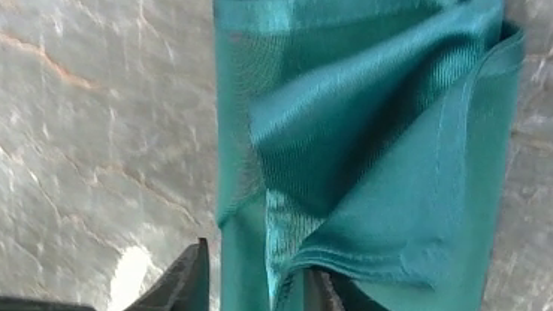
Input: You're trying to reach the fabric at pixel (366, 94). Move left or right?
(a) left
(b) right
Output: b
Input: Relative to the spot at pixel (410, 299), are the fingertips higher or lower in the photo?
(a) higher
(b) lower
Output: a
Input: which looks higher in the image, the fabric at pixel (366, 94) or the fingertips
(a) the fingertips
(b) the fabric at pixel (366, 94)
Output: b
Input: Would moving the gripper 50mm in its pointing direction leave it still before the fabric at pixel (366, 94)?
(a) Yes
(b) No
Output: b
